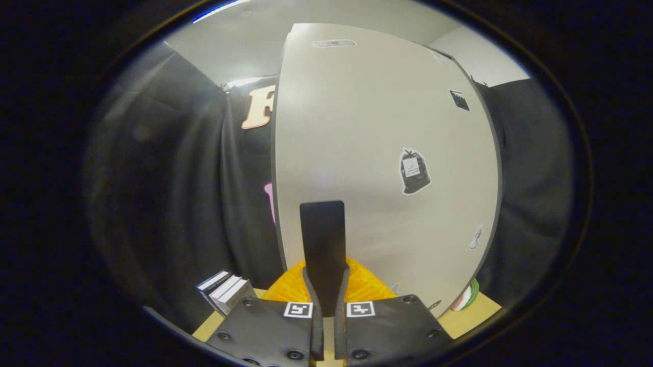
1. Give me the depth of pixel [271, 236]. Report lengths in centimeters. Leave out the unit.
63.6
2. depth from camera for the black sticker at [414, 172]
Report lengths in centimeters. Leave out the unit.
15.5
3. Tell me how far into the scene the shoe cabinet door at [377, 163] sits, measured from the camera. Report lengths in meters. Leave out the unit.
0.153
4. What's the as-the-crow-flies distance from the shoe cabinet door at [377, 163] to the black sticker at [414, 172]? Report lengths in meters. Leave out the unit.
0.041
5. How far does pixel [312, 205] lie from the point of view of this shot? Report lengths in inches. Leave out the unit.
4.6
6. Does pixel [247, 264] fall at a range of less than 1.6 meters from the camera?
yes
